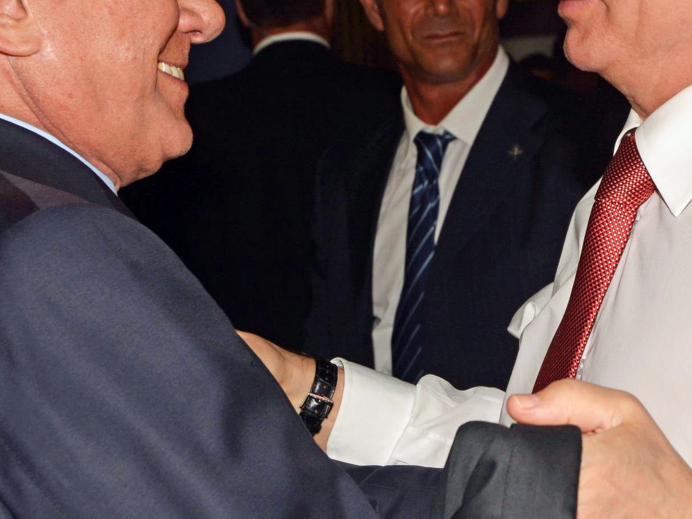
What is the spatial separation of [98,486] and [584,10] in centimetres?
87

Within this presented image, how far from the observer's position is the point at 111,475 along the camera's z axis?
115 cm

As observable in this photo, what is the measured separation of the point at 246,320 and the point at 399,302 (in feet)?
3.04

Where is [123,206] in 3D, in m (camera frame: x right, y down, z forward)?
(-0.23, -0.05, 1.47)

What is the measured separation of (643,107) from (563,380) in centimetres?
68

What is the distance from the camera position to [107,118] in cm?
152

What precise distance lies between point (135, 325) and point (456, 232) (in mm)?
1927

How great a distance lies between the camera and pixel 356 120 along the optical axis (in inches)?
158

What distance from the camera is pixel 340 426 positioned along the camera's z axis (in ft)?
6.12

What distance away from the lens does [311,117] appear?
4.00 m

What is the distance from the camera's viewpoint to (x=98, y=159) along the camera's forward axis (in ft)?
5.12

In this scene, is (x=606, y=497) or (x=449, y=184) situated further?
(x=449, y=184)

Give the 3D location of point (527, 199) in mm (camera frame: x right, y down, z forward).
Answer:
(397, -131, 3007)

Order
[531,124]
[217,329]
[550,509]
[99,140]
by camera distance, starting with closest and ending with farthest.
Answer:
1. [550,509]
2. [217,329]
3. [99,140]
4. [531,124]

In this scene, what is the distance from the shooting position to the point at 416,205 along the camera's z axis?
3283 millimetres

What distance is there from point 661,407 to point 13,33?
760mm

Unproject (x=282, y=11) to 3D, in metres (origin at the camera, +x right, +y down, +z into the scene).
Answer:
(-0.18, -0.73, 4.13)

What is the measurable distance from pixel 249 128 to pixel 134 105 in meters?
2.47

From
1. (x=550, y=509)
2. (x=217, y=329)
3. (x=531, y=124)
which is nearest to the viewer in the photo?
(x=550, y=509)

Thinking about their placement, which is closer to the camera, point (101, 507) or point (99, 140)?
point (101, 507)

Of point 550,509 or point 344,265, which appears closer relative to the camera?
point 550,509

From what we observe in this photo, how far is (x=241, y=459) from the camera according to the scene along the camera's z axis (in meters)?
1.16

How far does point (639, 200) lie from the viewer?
1634mm
